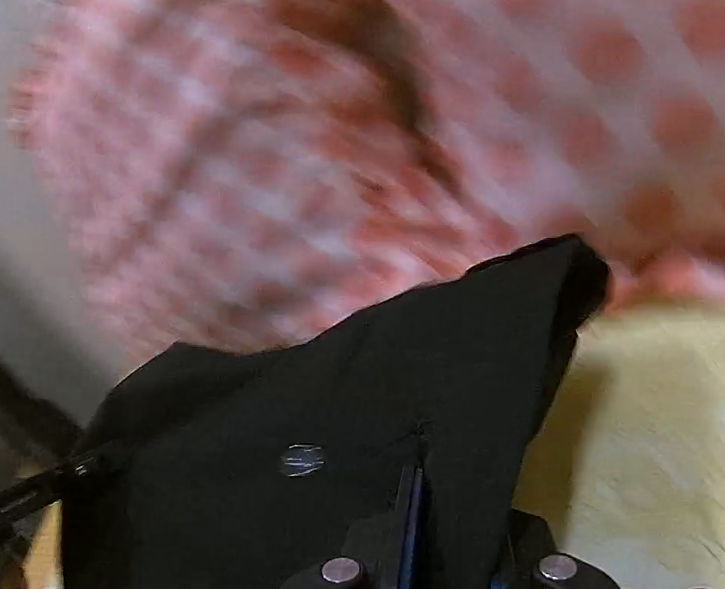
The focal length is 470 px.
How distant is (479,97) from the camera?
21.7cm

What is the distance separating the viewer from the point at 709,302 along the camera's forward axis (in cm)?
17.2

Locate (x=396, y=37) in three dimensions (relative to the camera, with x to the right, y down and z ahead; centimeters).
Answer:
(1.7, -19.1, 31.5)

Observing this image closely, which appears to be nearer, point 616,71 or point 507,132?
point 616,71

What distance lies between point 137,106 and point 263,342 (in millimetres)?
224

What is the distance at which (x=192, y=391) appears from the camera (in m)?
0.204

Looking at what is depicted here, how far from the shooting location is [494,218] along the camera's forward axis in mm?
250

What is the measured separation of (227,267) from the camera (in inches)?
13.80

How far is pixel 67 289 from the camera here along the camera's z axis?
775 mm

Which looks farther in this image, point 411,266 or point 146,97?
point 146,97

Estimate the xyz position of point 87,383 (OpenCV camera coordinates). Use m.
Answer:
(-0.712, 0.195, 1.051)

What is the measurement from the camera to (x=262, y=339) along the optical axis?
0.368 m

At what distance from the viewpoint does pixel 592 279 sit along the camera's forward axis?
0.480ft

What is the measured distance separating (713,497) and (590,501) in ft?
0.151

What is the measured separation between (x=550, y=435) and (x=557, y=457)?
0.038ft

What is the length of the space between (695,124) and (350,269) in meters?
0.220

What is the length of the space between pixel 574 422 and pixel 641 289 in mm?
75

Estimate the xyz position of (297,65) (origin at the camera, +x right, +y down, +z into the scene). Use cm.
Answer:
(-4.8, -15.3, 29.0)

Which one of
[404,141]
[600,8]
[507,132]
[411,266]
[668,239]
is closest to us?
[600,8]

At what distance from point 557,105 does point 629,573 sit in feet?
0.607

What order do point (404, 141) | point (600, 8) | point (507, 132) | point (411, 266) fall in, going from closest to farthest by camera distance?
point (600, 8) < point (507, 132) < point (411, 266) < point (404, 141)

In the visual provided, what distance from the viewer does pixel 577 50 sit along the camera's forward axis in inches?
6.25
